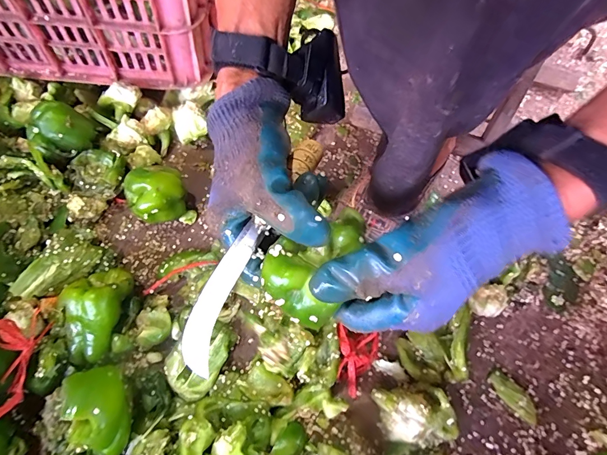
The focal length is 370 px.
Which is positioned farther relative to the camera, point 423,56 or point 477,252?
point 477,252

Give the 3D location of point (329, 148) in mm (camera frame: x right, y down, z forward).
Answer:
(37, -117, 546)

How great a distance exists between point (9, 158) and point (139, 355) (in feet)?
0.954

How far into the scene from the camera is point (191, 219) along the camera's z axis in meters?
0.475

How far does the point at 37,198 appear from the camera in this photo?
453 millimetres

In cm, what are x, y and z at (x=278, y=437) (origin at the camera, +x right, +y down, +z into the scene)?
(-2.6, 20.6, 35.9)

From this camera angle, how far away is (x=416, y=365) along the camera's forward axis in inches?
16.07

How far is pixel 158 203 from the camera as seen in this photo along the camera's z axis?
0.420 meters

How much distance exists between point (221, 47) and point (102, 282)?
0.975ft

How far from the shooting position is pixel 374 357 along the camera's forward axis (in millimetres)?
416

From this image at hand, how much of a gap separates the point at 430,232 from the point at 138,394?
0.345 m

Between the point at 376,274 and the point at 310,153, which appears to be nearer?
the point at 376,274

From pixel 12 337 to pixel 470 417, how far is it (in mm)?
472

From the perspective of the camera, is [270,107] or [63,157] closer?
[270,107]

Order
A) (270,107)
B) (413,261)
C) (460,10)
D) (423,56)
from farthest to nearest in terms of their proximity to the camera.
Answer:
(270,107) → (413,261) → (423,56) → (460,10)

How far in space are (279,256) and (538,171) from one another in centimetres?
15.6

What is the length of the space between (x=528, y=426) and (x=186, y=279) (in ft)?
1.322

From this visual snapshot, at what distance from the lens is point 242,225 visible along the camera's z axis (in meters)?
0.260

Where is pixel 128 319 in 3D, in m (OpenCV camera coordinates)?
(-0.198, 0.104, 0.397)

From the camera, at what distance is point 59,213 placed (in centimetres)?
46.5

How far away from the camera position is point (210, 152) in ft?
1.747

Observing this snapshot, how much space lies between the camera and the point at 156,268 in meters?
0.448

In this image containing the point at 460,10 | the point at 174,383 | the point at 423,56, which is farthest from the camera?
the point at 174,383
